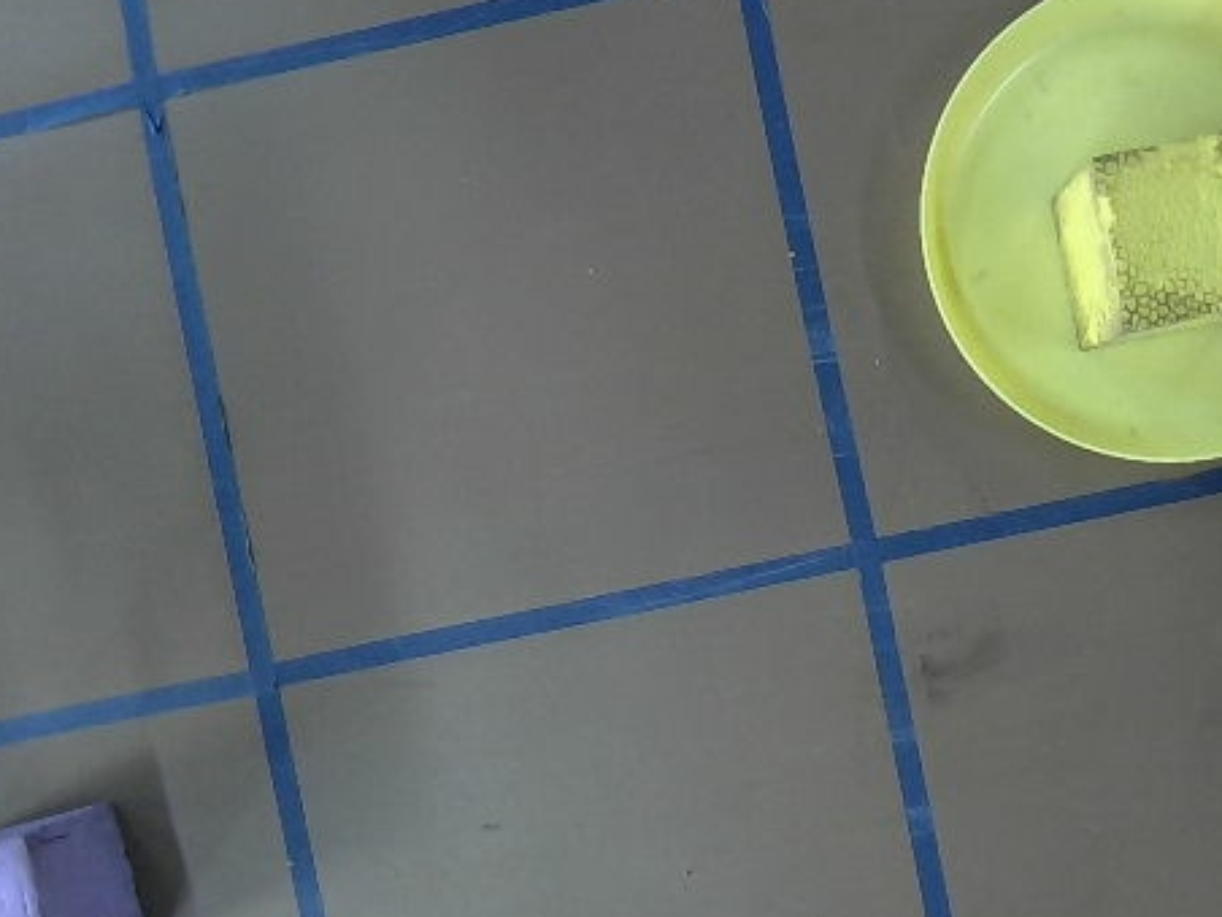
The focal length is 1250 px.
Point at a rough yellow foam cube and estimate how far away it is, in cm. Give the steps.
Position in the image: (1169, 233)
Opposite edges: (1154, 147), (1190, 322)
Size in the image = sqrt((1190 - 1154)^2 + (322 - 147)^2) = 179 px
Real size ≈ 5.9 cm
Distance from the camera = focal length * real size / size in the image = 1250 * 5.9 / 179 = 41.2 cm
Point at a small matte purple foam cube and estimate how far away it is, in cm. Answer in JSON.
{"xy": [22, 915], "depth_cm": 43.9}
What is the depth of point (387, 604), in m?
0.493
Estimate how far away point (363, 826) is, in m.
0.495
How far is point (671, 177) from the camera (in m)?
0.487
